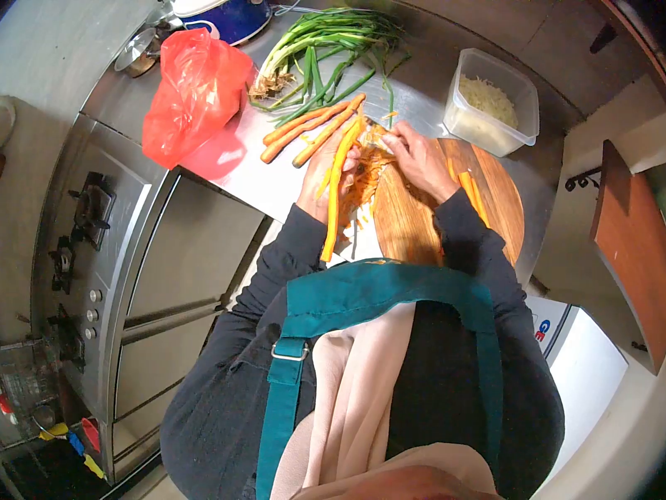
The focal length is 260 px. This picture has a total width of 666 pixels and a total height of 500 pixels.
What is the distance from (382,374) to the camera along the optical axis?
0.16 meters

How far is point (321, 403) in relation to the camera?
142mm

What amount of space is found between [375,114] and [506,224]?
1.131ft

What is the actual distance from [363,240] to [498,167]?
0.33m

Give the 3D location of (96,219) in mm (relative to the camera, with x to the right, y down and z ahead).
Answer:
(-707, -93, 519)

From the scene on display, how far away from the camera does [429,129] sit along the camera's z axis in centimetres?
45.9

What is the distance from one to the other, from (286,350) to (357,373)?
0.216ft

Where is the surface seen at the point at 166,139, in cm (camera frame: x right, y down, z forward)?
(-28.2, -18.9, 34.0)

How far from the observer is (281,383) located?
177 millimetres

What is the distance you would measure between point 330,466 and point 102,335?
2.623ft

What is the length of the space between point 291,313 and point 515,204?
0.47 metres

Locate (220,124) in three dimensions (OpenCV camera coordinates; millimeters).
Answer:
(-232, -263, 453)

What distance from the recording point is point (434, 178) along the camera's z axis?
316mm

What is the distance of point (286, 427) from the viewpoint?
0.481ft

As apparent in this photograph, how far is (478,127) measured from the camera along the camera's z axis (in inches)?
15.34

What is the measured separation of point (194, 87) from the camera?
37.1 centimetres

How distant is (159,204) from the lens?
0.53m
